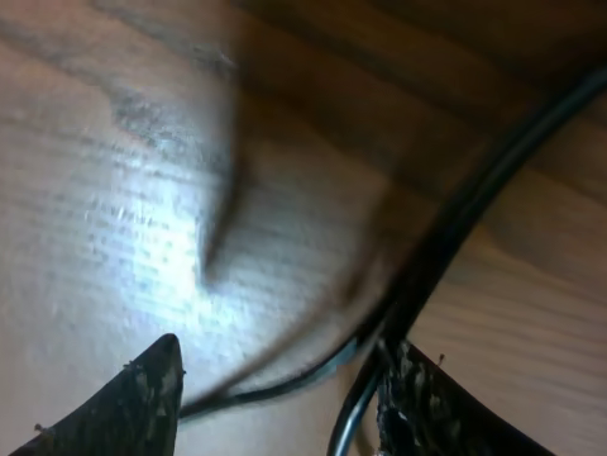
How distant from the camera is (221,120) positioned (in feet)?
0.290

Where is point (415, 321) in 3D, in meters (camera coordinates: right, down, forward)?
(0.030, 0.025, 0.115)

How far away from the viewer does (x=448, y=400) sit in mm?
65

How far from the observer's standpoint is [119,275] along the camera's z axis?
10.5 cm

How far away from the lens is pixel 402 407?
7.8 centimetres

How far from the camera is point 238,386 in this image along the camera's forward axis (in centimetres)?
12.5

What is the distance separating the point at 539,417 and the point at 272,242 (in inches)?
4.08

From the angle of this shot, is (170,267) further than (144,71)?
Yes

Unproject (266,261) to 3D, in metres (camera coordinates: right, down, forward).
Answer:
(-0.010, 0.009, 0.105)

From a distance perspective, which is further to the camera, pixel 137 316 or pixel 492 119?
pixel 137 316

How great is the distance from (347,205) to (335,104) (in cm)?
2.4

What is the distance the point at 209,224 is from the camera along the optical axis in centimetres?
10.0

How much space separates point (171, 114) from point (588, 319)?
0.120 meters

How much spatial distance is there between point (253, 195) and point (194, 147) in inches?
0.69

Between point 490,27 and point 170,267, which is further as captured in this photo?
point 170,267

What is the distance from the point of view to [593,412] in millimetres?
133

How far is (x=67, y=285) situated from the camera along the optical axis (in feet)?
0.350

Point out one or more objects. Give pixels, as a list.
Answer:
- black cord [276, 385]
